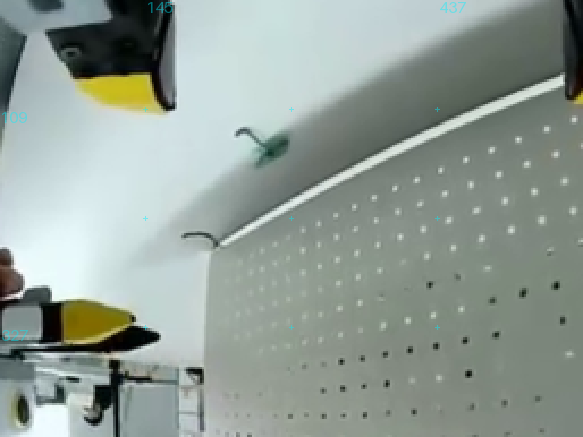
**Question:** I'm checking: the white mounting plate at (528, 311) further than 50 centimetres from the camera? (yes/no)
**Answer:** no

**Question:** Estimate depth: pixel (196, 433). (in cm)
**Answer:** 419.3 centimetres

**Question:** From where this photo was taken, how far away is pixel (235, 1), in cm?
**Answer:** 25.6 centimetres

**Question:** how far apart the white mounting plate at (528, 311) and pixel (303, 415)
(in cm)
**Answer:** 24.7 centimetres

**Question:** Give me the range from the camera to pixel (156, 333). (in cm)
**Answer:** 34.1 centimetres

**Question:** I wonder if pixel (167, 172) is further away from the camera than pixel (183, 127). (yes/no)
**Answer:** yes

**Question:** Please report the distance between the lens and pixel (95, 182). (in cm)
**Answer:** 45.6 centimetres

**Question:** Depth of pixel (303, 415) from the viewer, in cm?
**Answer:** 37.2 centimetres

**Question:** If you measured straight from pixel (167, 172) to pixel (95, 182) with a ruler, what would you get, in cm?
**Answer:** 10.1 centimetres

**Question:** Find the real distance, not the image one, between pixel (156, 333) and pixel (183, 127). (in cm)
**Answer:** 19.4 centimetres

